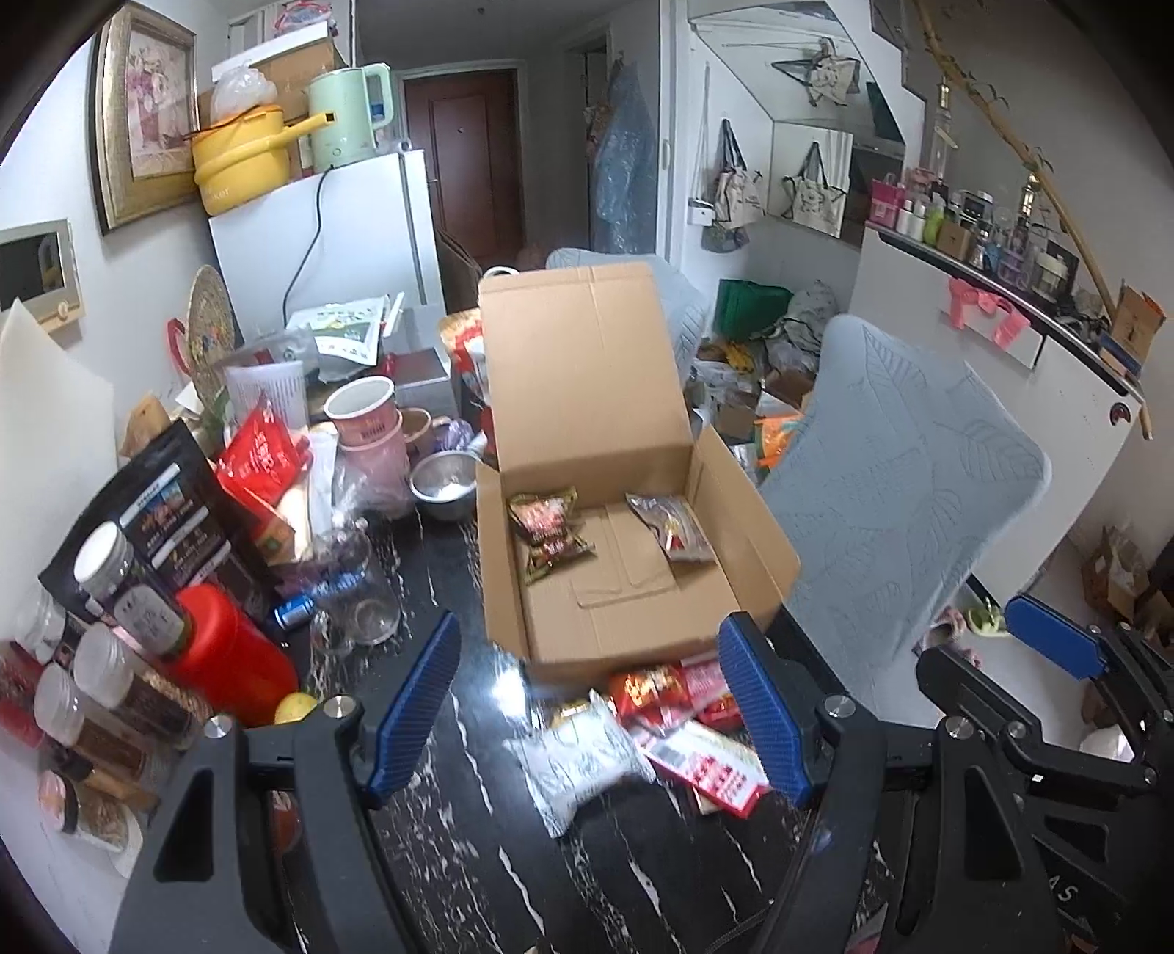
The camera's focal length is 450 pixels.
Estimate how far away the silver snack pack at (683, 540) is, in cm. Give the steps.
Real size ≈ 9.8 cm
Edges: (651, 497), (702, 564)
Size in pixels = √((702 − 651)² + (564 − 497)²) = 84 px
Depth = focal length × real size ÷ size in pixels = 450 × 9.8 ÷ 84 = 52.5 cm
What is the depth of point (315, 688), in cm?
38.6
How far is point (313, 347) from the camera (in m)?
0.513
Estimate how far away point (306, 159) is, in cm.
68.2
